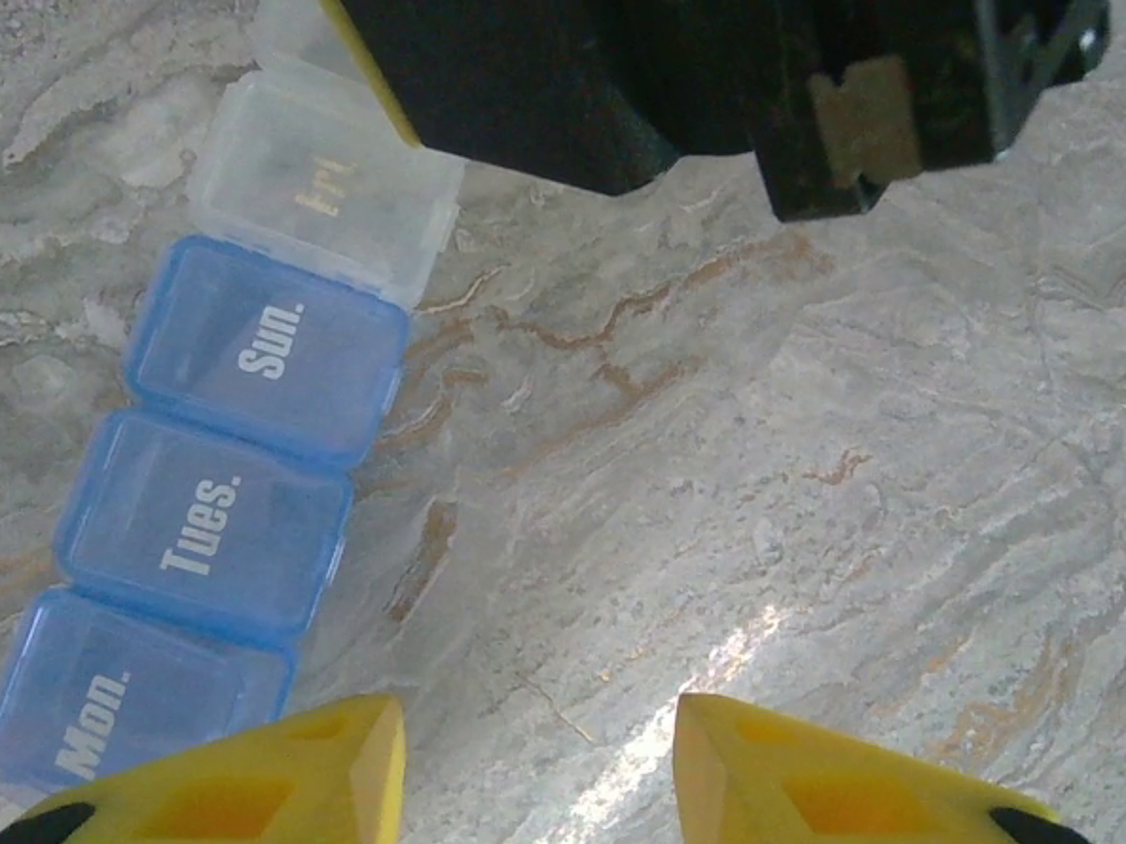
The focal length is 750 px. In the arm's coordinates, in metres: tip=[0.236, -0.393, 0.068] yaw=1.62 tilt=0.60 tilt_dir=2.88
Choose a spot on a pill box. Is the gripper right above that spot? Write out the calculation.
Pill box: pixel (192, 526)
Spot straight below the gripper: (486, 671)
Offset right in the image ≈ -0.048 m
Offset up in the image ≈ 0.027 m
Image right, in the arm's axes = (cos(yaw), sin(yaw)) = (cos(1.62), sin(1.62)) = (-0.049, 0.999)
Image up, in the arm's axes = (-sin(yaw), cos(yaw)) = (-0.999, -0.049)
Move = offset right · image right + offset up · image up = -0.048 · (-0.049, 0.999) + 0.027 · (-0.999, -0.049) = (-0.025, -0.049) m
New position = tip + move = (0.236, -0.393) + (-0.025, -0.049) = (0.211, -0.442) m
Length of the move = √((-0.025)² + (-0.049)²) = 0.055 m
Lined up (within 0.02 m)? 0.055 ≥ 0.02, so no
